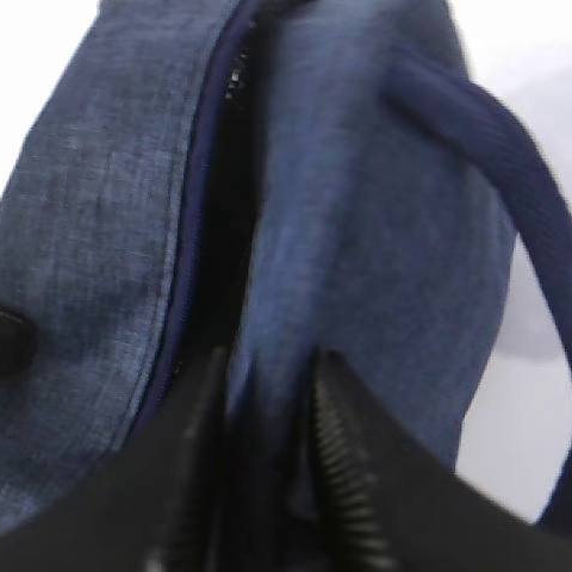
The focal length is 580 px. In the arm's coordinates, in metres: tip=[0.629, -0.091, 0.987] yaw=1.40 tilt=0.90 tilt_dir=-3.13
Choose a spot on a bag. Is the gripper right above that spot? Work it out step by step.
Bag: at (333, 215)
Where the gripper would land: (265, 387)
Gap right in the image ≈ 0.018 m
Gap up in the image ≈ 0.025 m
Image right, in the arm's axes = (cos(yaw), sin(yaw)) = (cos(1.40), sin(1.40)) = (0.170, 0.985)
Image up, in the arm's axes = (-sin(yaw), cos(yaw)) = (-0.985, 0.170)
Move = gap right * image right + gap up * image up = 0.018 * (0.170, 0.985) + 0.025 * (-0.985, 0.170) = (-0.022, 0.022) m
New position = tip + move = (0.629, -0.091) + (-0.022, 0.022) = (0.607, -0.069) m
Distance to move = sqrt((-0.022)^2 + 0.022^2) = 0.031 m
Lined up (within 0.02 m)? 0.031 >= 0.02, so no
